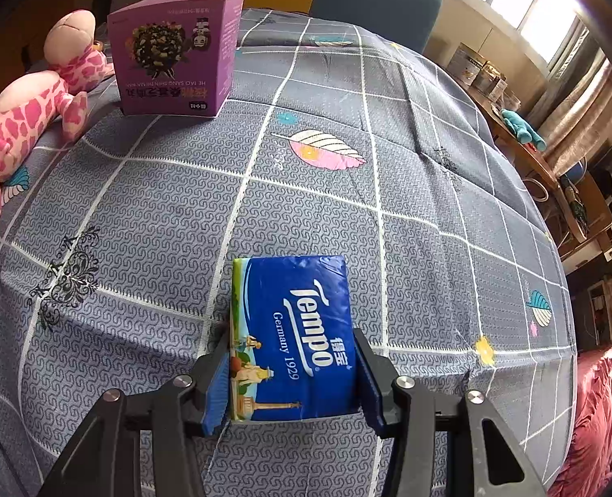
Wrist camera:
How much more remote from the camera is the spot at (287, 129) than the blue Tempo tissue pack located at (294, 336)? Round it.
0.11 m
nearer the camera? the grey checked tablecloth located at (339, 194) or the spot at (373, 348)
The spot at (373, 348)
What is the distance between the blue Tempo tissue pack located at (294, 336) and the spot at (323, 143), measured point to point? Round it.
0.18 m
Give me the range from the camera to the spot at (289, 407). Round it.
0.08 m
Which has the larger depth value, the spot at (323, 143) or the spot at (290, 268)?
The spot at (323, 143)
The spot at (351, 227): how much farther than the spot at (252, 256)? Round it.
0.03 m
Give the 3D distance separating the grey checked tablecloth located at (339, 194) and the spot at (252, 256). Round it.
0.09 m
